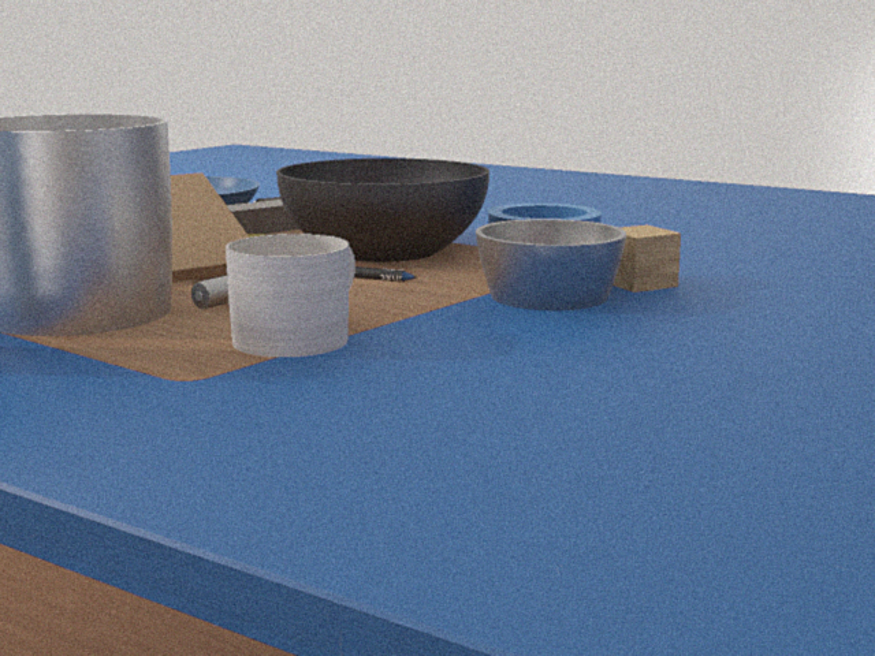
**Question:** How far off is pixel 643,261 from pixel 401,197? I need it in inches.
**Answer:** 7 inches

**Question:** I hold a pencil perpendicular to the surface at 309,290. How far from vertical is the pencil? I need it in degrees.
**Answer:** 89 degrees

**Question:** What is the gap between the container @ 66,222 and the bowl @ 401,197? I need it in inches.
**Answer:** 5 inches

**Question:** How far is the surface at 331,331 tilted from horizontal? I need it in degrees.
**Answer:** 88 degrees

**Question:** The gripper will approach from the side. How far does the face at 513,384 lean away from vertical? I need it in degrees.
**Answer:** 90 degrees

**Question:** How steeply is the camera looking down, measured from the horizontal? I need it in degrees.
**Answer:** 15 degrees

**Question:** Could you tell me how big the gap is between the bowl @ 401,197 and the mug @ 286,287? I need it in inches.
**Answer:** 5 inches

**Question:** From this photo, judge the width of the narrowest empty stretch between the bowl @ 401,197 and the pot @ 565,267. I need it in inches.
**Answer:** 3 inches

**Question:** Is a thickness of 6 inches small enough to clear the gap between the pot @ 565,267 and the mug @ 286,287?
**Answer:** nope

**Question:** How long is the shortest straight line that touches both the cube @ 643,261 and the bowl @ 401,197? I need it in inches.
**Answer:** 5 inches

